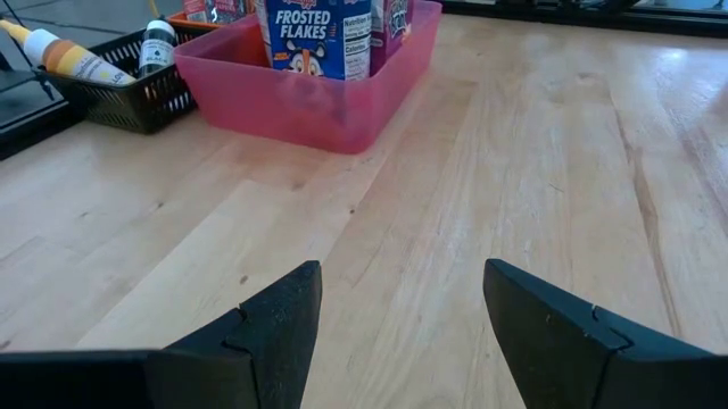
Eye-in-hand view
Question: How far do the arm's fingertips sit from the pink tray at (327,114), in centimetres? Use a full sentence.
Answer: The gap between the jaw tips and the pink tray is about 20.3 cm.

